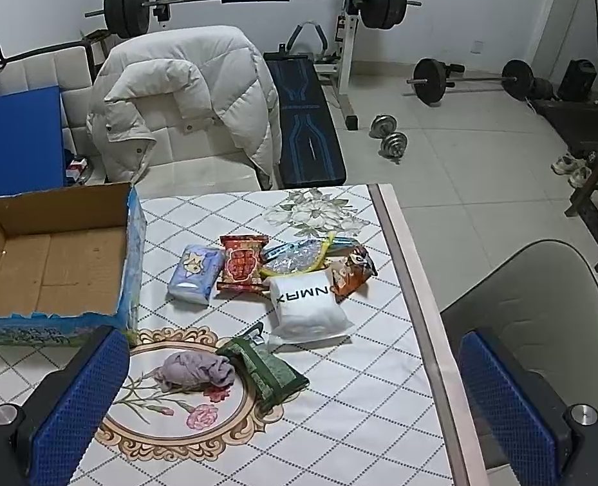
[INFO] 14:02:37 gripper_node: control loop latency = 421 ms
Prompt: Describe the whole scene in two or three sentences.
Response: A table with a patterned, floral cloth holds an open cardboard box, several small packets and a bunched piece of cloth, with two dark blue gripper fingers at the sides of the view. Behind it are chairs, one with a pale puffer jacket draped over it. Weights, barbells and a bench stand on the tiled floor in the background.

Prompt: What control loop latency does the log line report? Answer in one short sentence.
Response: The log line reports a latency of 421 ms.

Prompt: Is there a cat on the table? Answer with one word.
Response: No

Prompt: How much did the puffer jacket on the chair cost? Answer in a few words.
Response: Can't tell from the photo.

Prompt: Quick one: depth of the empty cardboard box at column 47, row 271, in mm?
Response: 625 mm

